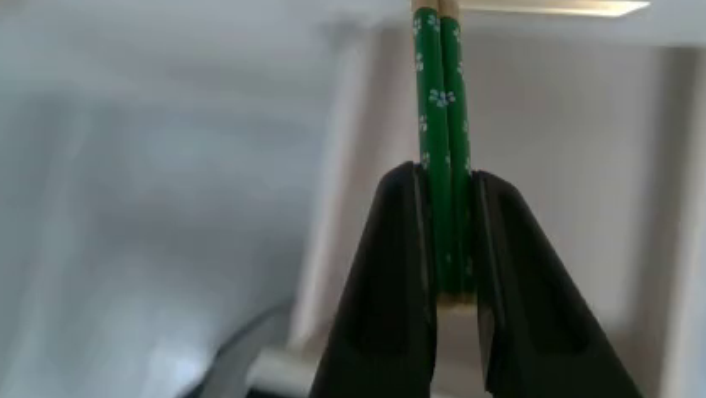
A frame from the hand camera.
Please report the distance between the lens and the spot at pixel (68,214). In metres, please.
around 1.306 metres

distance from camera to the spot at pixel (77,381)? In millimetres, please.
around 1306 millimetres

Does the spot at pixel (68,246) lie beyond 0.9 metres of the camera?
yep

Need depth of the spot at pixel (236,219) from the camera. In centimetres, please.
around 114.6 centimetres

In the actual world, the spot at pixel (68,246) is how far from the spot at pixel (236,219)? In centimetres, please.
around 43.9 centimetres

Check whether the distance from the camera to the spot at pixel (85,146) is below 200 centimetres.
yep

